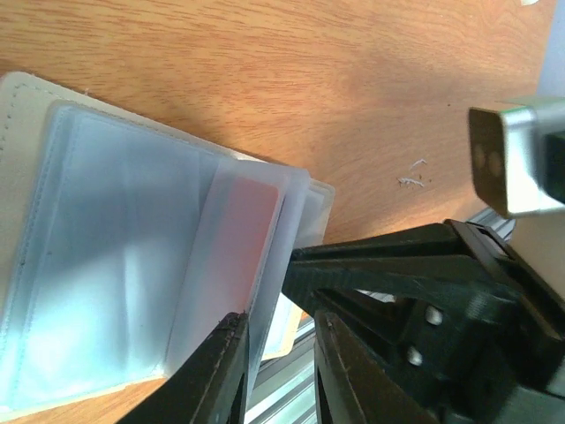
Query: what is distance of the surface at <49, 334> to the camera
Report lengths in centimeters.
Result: 11.3 cm
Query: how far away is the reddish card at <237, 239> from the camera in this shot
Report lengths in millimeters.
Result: 126 mm
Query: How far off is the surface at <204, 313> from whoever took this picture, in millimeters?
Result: 134 mm
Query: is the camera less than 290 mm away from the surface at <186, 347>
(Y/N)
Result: Y
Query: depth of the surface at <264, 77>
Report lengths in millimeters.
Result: 154 mm
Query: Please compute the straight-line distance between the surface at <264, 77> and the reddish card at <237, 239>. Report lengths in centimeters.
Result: 7.6 cm
